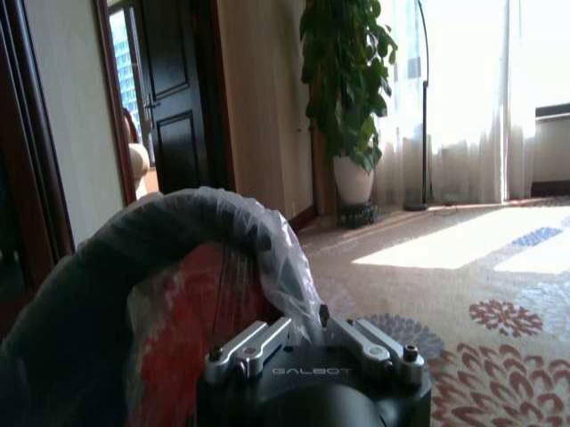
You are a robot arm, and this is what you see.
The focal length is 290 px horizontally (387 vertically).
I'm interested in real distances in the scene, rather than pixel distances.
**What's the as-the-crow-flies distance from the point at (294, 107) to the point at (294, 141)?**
21 centimetres.

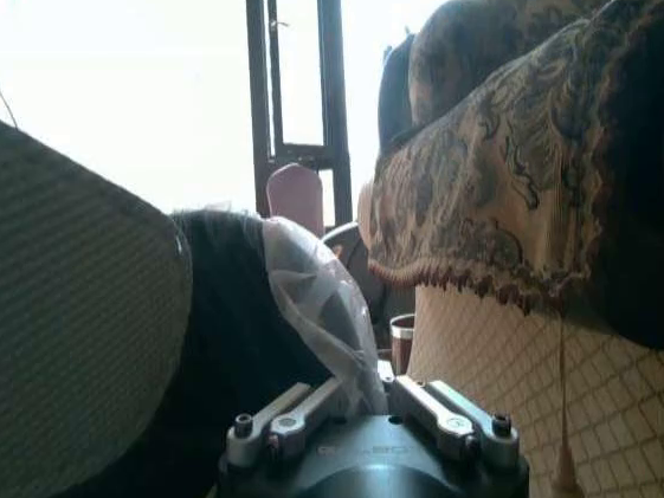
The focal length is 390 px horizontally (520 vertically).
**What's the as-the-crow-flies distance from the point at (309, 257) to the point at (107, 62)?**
303 centimetres.

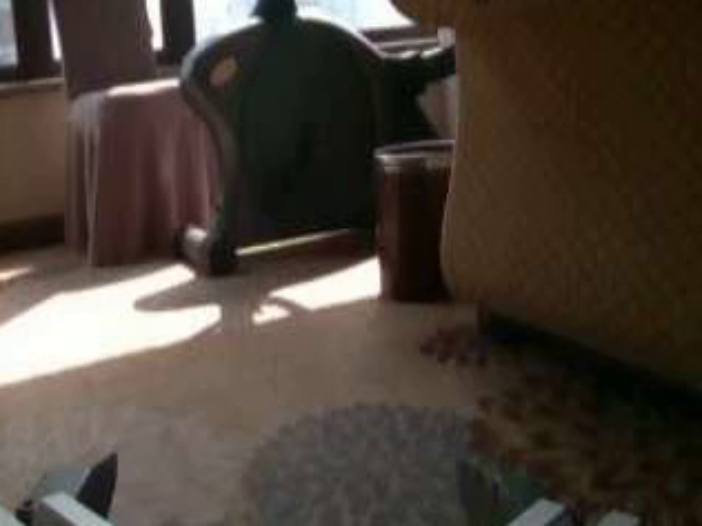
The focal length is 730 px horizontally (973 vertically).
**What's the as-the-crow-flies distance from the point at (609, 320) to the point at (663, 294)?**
9 centimetres.

